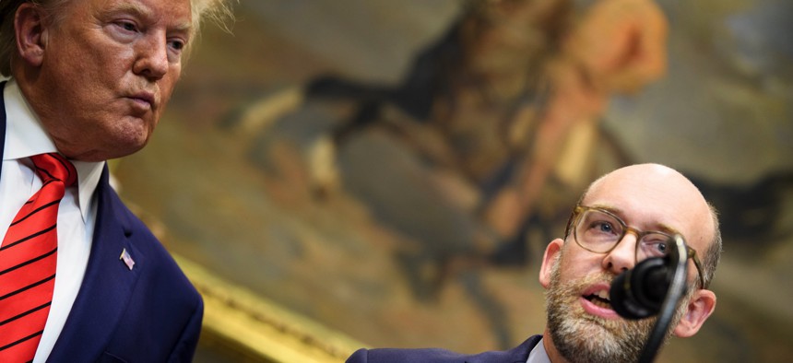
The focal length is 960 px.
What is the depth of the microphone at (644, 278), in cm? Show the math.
Opposite edges: (611, 305), (688, 248)
Physical size across the view ≈ 21.5 cm
Size in the image = √((688 − 611)² + (305 − 248)²) = 96 px
Distance from the camera = focal length × physical size ÷ size in the image = 960 × 21.5 ÷ 96 = 215.0 cm
